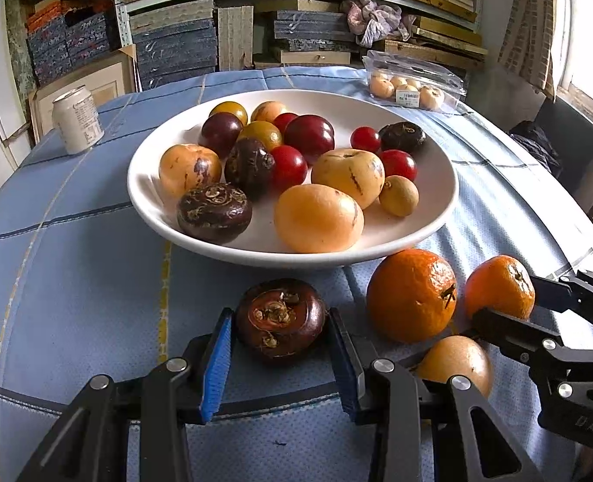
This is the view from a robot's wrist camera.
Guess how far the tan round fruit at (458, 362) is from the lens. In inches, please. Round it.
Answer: 4 inches
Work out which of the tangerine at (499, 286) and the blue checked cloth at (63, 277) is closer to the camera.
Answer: The tangerine
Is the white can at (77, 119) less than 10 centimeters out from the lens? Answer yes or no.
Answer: No
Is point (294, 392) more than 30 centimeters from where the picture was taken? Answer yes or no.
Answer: No
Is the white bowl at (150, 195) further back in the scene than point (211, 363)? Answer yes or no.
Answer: Yes
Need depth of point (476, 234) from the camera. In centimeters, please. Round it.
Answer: 18 centimeters
